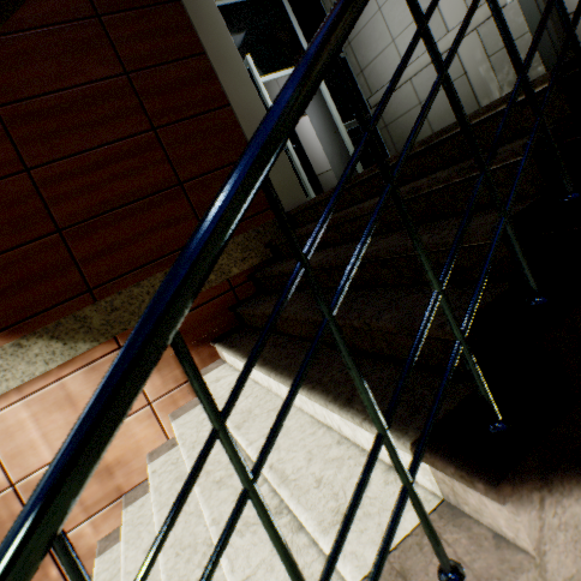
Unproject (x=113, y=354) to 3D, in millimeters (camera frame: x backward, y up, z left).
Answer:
(-2961, -480, 1371)

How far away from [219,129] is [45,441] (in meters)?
2.81

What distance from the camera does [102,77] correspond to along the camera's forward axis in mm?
2926

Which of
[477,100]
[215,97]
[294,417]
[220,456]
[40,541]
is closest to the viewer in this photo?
[40,541]

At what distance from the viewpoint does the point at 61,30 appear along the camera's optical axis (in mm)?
2808

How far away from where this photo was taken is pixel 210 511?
1.72 metres

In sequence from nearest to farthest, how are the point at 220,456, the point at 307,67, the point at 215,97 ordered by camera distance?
the point at 307,67
the point at 220,456
the point at 215,97

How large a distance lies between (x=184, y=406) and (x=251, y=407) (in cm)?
127

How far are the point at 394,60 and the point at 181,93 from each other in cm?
381

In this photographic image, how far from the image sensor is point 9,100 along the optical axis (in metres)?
2.67

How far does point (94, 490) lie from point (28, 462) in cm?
50

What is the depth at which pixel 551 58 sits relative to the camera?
3961 mm

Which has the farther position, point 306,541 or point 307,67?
point 306,541

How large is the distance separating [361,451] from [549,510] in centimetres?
59

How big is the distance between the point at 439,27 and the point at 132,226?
461 centimetres

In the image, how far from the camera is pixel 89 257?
114 inches

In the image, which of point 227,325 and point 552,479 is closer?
point 552,479

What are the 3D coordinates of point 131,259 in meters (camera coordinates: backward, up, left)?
(-3.01, 0.26, 1.28)

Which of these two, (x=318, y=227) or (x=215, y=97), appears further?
(x=215, y=97)

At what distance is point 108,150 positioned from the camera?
295 centimetres

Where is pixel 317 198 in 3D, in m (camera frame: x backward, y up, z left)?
(-2.84, 0.70, -0.20)

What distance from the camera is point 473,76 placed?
469 cm

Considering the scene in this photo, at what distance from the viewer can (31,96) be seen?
273 cm
